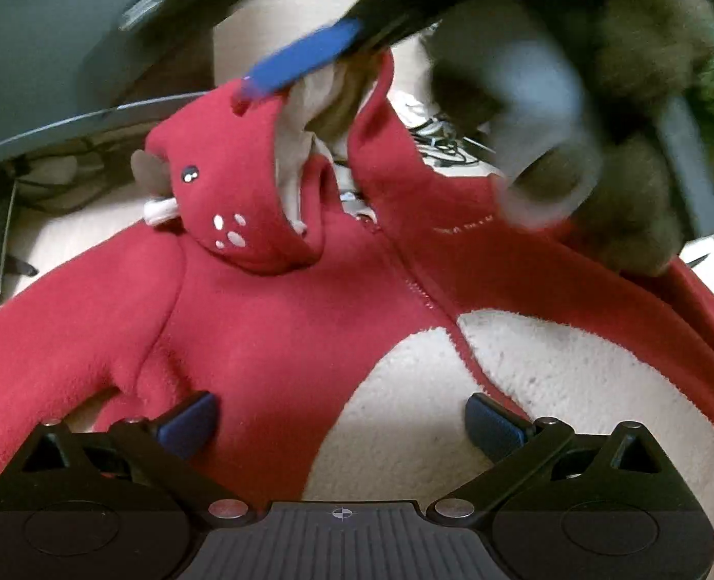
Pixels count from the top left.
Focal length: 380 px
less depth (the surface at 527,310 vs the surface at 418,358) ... The surface at 418,358
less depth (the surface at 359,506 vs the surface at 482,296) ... The surface at 359,506
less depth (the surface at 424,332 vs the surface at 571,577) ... The surface at 571,577
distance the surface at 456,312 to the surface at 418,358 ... 4.5 cm
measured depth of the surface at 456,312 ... 21.9 cm
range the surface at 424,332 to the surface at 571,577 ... 17.0 cm
